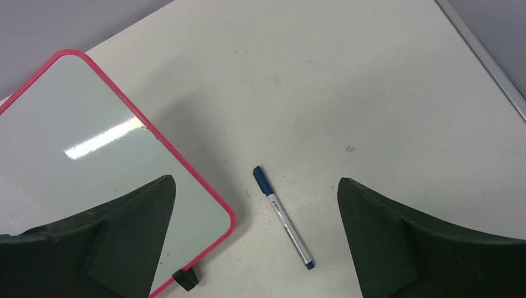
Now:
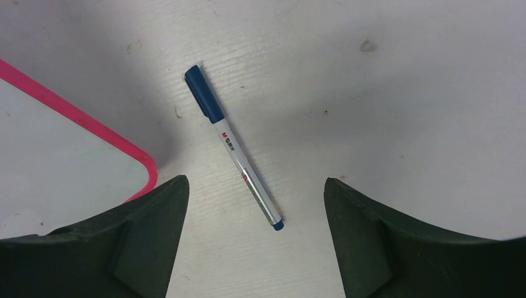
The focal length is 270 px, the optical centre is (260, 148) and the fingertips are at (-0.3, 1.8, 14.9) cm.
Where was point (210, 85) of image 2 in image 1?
[266, 176]
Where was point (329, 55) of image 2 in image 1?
[329, 156]
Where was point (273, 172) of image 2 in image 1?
[305, 227]
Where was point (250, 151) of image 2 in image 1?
[289, 214]
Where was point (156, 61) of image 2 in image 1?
[238, 166]
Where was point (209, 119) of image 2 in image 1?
[265, 194]
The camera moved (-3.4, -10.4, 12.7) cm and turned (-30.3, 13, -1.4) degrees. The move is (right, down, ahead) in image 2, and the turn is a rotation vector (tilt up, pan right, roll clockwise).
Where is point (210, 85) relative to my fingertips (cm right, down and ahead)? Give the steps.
Match in image 1: (266, 176)
Lens distortion: small
Without the rotation = (266, 176) rotated by (30.3, -13, 1.4) degrees = (201, 23)
Parallax in y = 23 - 85 = -62 px
Pixels from centre = 23 - 148 = -125 px
Depth = (focal length * move down - pixels from centre * move ahead) / parallax = (270 * (-10.4) - (-125) * 12.7) / (-62) = (-2808 - (-1587.5)) / (-62) = -1220.5 / (-62) = 19.7 cm
Right of the camera = (x - centre x) * depth / focal length = (210 - 260) * 19.7 / 270 = -3.6 cm
Down from the camera = (y - centre y) * depth / focal length = (85 - 148) * 19.7 / 270 = -4.6 cm
From the fingertips = (right, down, depth) - fingertips = (-3.6, -4.6, 19.7) - (-0.3, 1.8, 14.9) = (-3.3, -6.4, 4.8) cm
If I closed now, would that point be between the fingertips? no
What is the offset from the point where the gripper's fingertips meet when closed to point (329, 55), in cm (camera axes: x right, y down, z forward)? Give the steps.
Match in image 1: (329, 156)
Lens distortion: small
Without the rotation = (329, 156) rotated by (30.3, -13, 1.4) degrees = (271, 4)
Parallax in x = 271 - 329 = -58 px
Pixels from centre = 271 - 260 = 11 px
Depth = (focal length * move right - pixels from centre * move ahead) / parallax = (270 * (-3.4) - 11 * 12.7) / (-58) = (-918 - 139.7) / (-58) = -1057.7 / (-58) = 18.2 cm
Right of the camera = (x - centre x) * depth / focal length = (329 - 260) * 18.2 / 270 = 4.7 cm
Down from the camera = (y - centre y) * depth / focal length = (55 - 148) * 18.2 / 270 = -6.3 cm
From the fingertips = (right, down, depth) - fingertips = (4.7, -6.3, 18.2) - (-0.3, 1.8, 14.9) = (5.0, -8.1, 3.3) cm
If I closed now, would that point be between the fingertips? no
